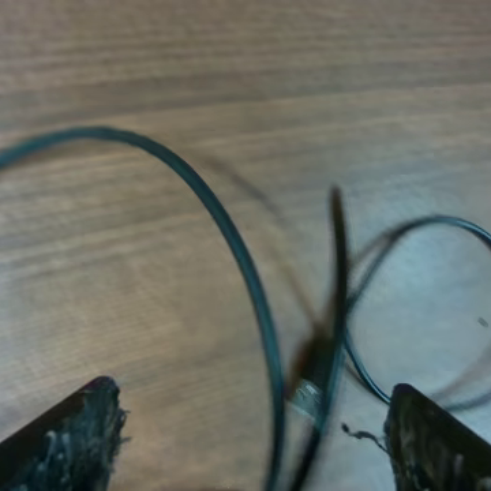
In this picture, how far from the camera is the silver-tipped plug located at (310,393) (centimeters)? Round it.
Approximately 19 centimeters.
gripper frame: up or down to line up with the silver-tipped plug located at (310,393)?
It's down.
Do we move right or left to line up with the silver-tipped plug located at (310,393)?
The silver-tipped plug located at (310,393)? right.
